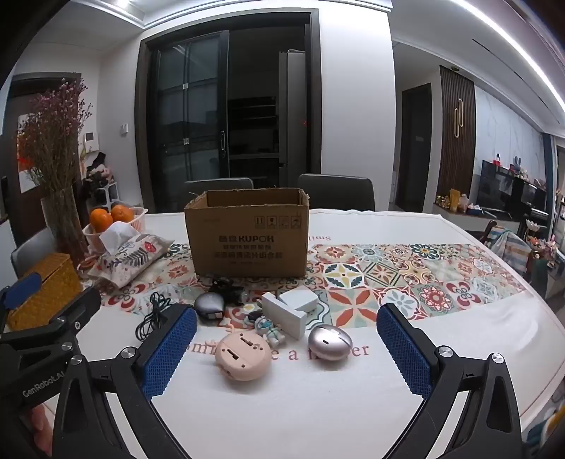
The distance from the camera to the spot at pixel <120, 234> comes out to 0.408 metres.
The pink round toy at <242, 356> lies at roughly 0.231 metres from the camera.
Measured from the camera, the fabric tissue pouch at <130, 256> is 0.404 metres away.
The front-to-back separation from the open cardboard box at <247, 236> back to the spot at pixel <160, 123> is 1.057 metres.
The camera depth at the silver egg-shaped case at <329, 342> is 0.256 metres.
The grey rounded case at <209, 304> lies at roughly 0.324 metres from the camera.
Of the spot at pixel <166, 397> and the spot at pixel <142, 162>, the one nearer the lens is the spot at pixel <166, 397>.
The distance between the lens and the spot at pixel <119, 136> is 1.358 metres.
